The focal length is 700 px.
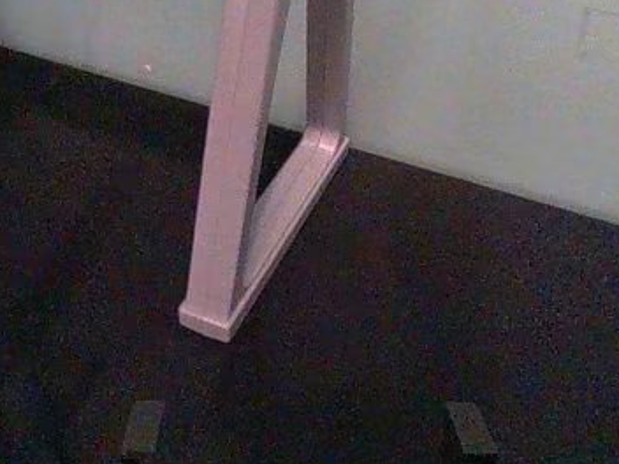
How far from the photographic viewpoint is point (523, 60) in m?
0.373

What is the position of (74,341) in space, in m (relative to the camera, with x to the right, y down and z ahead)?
(-0.103, 0.048, 0.299)

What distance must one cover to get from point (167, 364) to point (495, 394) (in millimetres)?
141

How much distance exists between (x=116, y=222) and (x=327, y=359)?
135 mm

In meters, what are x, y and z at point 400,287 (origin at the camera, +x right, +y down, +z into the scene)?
(0.044, 0.027, 0.346)

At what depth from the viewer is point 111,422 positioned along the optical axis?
272mm

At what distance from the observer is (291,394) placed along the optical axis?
0.959ft

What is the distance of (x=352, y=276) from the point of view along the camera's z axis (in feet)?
1.142

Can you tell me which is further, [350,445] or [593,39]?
[593,39]

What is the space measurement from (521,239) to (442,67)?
0.345 ft

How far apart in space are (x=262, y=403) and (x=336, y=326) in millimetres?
55

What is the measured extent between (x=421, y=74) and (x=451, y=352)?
164mm

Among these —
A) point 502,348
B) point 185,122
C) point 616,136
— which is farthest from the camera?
point 185,122

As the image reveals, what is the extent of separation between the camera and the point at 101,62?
18.57 inches

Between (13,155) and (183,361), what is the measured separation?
0.182 m

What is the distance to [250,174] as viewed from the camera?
0.270 m

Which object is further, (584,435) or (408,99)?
(408,99)

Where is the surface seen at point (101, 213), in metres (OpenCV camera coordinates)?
(-0.111, -0.010, 0.364)

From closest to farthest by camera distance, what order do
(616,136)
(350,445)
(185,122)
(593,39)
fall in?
(350,445) → (593,39) → (616,136) → (185,122)

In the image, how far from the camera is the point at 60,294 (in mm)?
318

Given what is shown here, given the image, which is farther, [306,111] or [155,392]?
[306,111]

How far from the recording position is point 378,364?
0.310 meters

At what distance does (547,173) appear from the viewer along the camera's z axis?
1.336 feet
